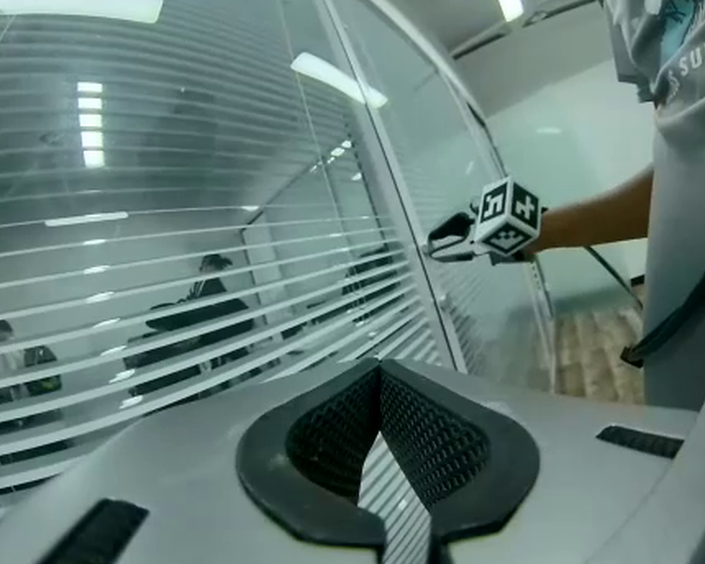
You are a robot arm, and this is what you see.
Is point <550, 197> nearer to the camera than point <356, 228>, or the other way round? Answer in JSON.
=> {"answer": "point <356, 228>"}
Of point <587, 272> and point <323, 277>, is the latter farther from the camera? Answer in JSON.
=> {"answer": false}
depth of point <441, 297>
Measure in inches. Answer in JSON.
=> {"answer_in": 20.6}
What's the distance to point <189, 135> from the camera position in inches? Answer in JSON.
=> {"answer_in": 10.1}
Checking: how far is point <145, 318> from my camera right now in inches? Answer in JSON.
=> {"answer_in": 8.3}
